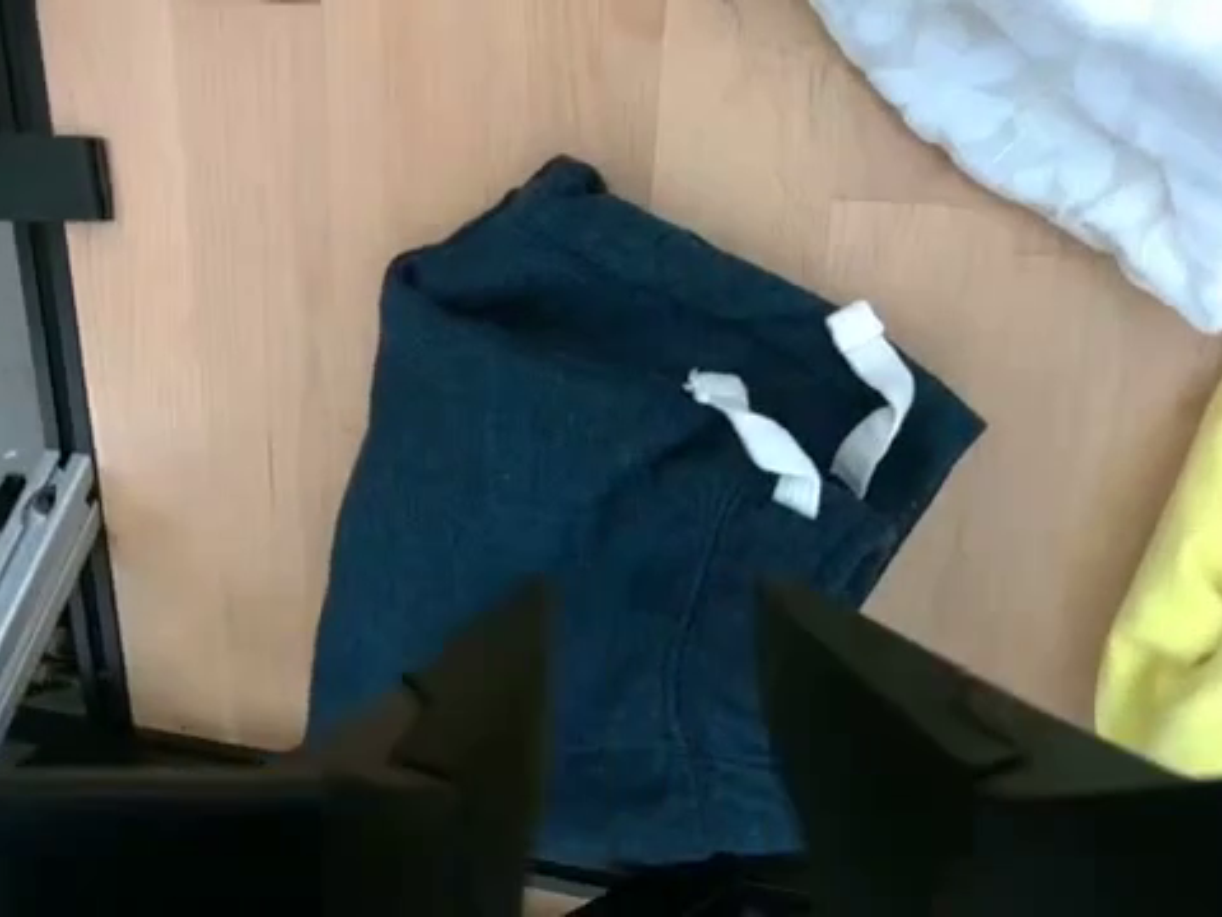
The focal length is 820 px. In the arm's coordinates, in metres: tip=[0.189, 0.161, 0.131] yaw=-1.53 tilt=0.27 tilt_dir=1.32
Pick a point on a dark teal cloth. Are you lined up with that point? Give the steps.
Dark teal cloth: pixel (591, 538)
Going straight down, the gripper lands at: (716, 421)
Error right in the picture ≈ -0.034 m
Error up in the picture ≈ -0.037 m
Picture right, in the arm's axes = (cos(yaw), sin(yaw)) = (cos(-1.53), sin(-1.53)) = (0.041, -0.999)
Picture up, in the arm's axes = (-sin(yaw), cos(yaw)) = (0.999, 0.041)
Move = error right × picture right + error up × picture up = -0.034 × (0.041, -0.999) + (-0.037) × (0.999, 0.041) = (-0.038, 0.032) m
Goal = tip + move = (0.189, 0.161) + (-0.038, 0.032) = (0.151, 0.193) m
Length of the move = √((-0.038)² + 0.032²) = 0.050 m
Lined up (within 0.02 m)? 0.050 ≥ 0.02, so no
